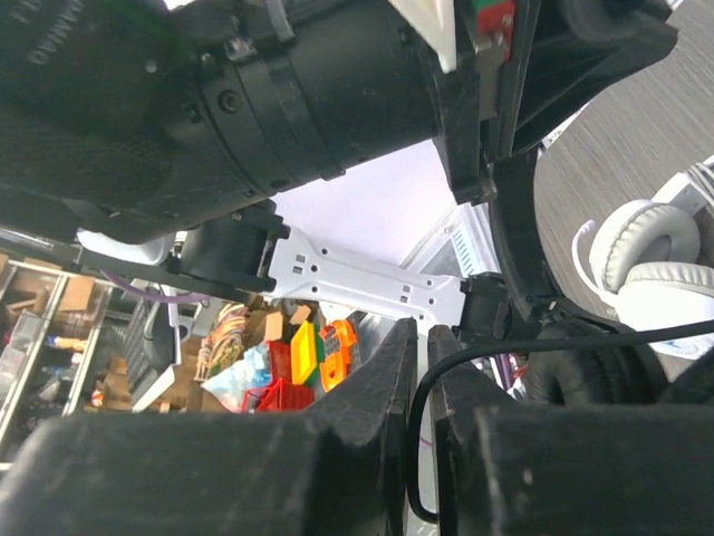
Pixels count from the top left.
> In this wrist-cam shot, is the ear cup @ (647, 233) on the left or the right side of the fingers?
right
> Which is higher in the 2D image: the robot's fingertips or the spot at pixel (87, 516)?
the robot's fingertips
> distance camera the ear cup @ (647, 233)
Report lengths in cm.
about 40.9 cm
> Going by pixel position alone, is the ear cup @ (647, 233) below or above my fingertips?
above
